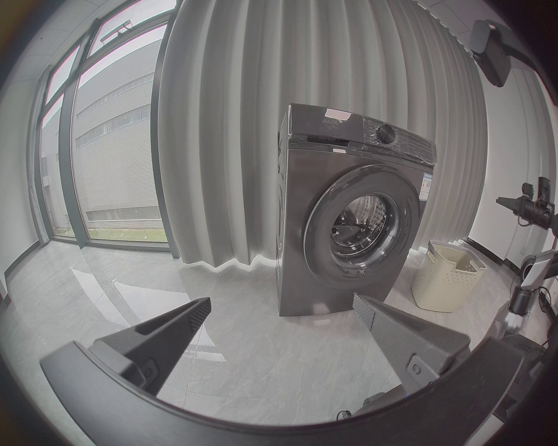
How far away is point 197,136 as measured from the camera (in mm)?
638

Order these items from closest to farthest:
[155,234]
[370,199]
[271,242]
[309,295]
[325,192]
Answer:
[325,192] < [370,199] < [309,295] < [271,242] < [155,234]

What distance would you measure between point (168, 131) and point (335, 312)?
1.284m

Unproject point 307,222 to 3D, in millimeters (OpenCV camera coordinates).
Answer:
(84, 0, 429)

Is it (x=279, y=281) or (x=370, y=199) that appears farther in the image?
(x=279, y=281)

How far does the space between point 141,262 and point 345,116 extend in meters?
1.524

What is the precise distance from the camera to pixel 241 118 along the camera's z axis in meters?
0.637

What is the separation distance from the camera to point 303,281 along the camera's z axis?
0.556m

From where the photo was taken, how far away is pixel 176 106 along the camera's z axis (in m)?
0.586

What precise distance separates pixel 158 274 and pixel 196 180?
2.330ft

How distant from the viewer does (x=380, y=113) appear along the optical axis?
659 mm

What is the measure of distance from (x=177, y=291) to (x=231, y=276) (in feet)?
1.149

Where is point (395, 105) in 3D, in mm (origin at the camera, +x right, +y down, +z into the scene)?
(766, -767, 667)

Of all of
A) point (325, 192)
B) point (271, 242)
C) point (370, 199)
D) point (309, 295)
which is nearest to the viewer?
point (325, 192)

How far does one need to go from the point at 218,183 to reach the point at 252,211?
250 millimetres

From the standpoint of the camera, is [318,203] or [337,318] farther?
[337,318]

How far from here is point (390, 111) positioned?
704mm

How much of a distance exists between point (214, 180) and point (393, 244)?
914 mm

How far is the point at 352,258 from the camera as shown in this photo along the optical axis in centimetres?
58.4

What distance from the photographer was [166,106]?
557 millimetres

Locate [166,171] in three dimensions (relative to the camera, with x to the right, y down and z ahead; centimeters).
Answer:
(-61.8, -28.7, 69.9)

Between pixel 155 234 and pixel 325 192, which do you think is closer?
pixel 325 192

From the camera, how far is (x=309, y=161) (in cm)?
38.7
